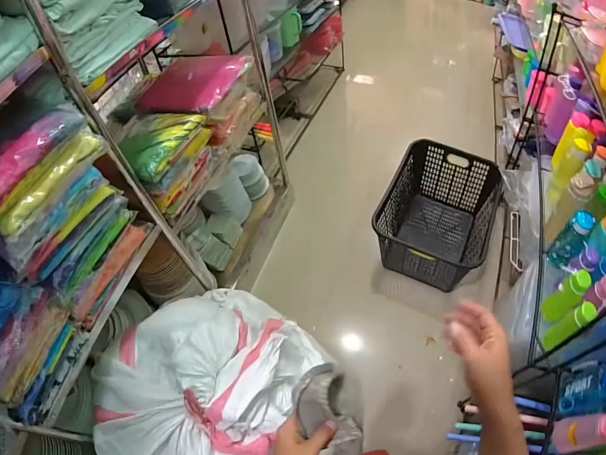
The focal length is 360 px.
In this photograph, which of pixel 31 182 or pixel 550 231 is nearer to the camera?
pixel 31 182

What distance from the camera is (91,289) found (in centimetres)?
69.8

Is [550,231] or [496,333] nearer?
[496,333]

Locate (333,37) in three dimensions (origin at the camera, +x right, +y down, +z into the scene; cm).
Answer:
(18.6, -118.9, 203.7)

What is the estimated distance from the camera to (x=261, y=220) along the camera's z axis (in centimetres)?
157.9

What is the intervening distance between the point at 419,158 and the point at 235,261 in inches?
36.68

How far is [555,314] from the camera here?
70.9 cm

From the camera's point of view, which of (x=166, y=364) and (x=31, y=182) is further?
(x=166, y=364)

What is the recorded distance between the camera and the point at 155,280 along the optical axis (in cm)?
123.0

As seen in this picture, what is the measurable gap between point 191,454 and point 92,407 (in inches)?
18.70

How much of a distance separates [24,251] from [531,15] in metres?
2.033

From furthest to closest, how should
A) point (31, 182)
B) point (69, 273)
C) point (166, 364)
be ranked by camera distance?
point (166, 364)
point (69, 273)
point (31, 182)

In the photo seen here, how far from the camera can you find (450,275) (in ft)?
4.188

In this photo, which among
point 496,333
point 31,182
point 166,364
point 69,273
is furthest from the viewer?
point 166,364

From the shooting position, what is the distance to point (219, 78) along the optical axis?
98.8 cm

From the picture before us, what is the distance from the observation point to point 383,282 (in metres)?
1.588

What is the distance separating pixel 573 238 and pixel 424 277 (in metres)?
0.723

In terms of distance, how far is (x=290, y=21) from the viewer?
168.8 centimetres

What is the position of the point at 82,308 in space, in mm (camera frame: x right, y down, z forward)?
(-488, 173, 676)

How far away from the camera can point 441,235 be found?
5.146 ft

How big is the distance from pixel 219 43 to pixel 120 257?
3.197ft

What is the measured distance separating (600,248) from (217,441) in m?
0.941

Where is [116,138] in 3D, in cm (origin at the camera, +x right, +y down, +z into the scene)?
(-52.7, -25.6, 90.3)
